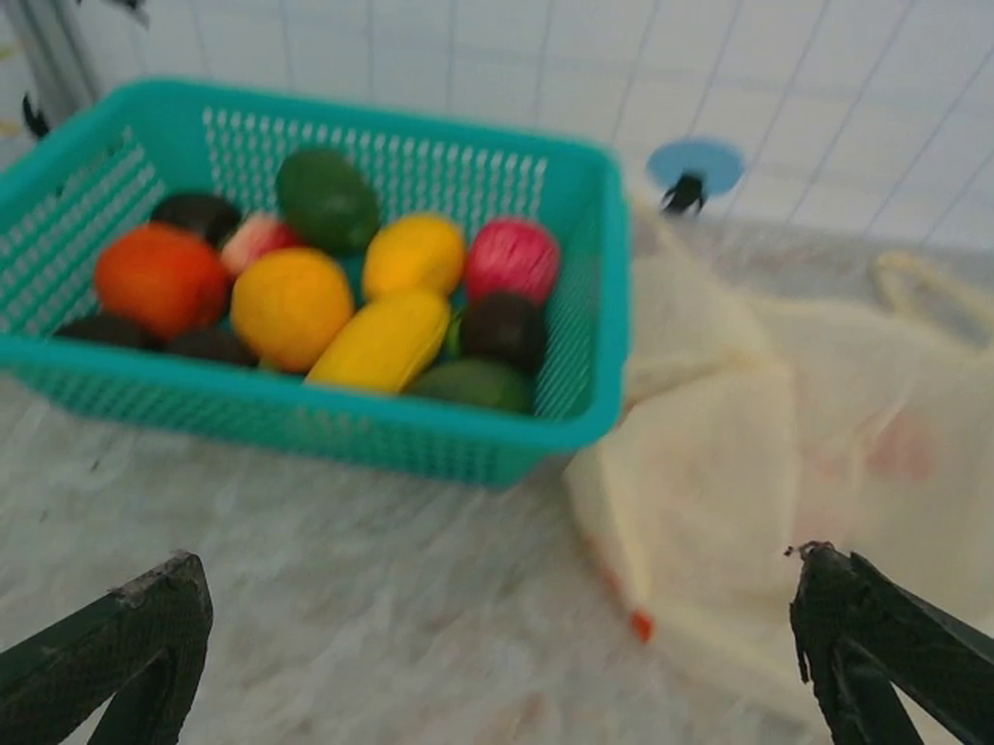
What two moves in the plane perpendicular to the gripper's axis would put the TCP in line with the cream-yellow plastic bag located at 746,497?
right: 150 mm; down: 162 mm
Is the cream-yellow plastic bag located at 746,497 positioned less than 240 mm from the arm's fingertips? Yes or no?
no
